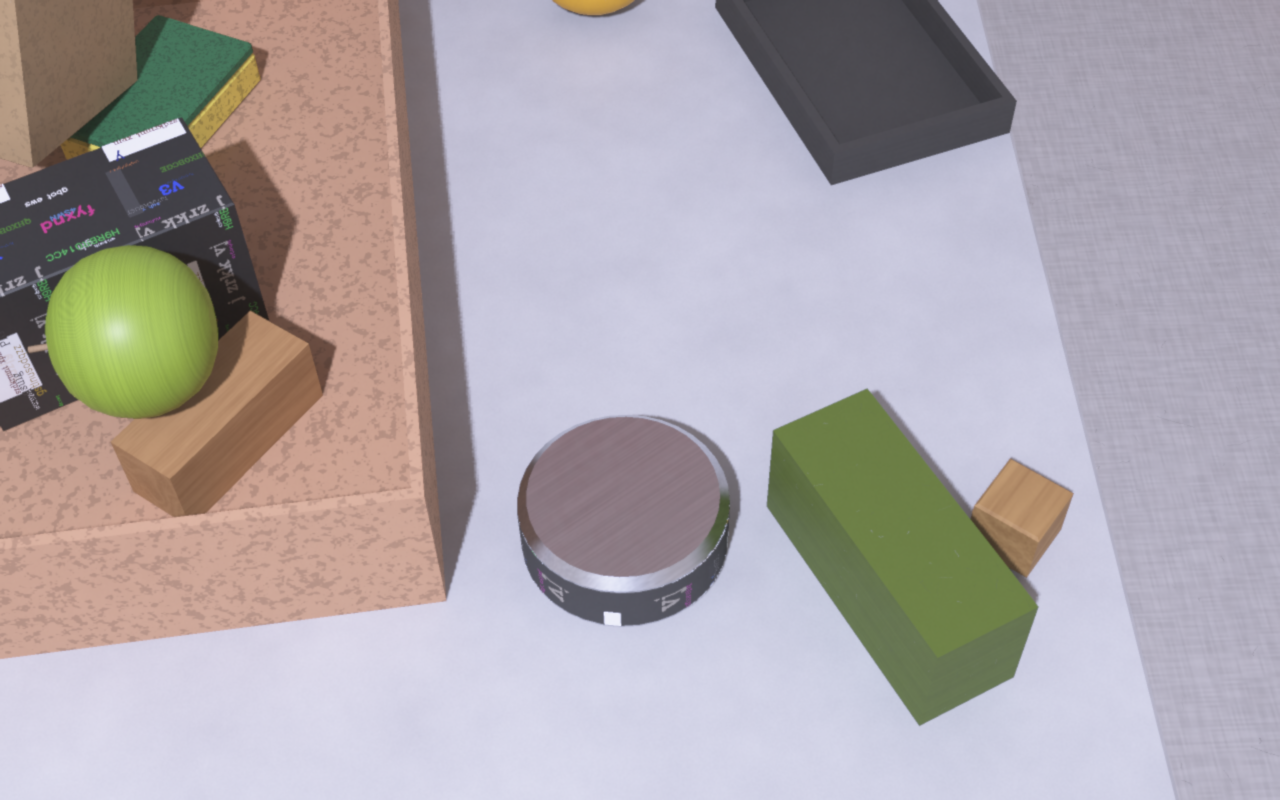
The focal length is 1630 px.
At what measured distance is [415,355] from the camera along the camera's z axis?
65.0 cm

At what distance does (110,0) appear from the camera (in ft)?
2.50

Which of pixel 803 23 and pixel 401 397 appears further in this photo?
pixel 803 23

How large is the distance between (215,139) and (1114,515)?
3.260 feet

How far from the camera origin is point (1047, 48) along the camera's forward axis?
1.93m

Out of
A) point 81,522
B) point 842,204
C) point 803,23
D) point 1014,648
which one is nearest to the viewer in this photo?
point 1014,648

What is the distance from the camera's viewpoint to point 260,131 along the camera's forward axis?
32.38 inches

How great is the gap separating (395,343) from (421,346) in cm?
3.9

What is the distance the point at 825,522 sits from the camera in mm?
627

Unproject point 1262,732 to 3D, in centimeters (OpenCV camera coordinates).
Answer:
(53.1, 28.4, 138.7)

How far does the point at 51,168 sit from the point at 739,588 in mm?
345

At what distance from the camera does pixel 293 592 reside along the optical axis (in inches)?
25.02

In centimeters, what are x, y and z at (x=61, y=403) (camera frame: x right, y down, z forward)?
(-25.4, 0.2, 71.4)

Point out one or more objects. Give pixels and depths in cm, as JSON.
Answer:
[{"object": "can", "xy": [623, 520], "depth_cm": 63.7}]

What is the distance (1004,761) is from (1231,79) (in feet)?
4.86

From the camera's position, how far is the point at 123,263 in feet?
2.06

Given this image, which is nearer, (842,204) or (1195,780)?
(842,204)

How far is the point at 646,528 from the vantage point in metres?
0.64
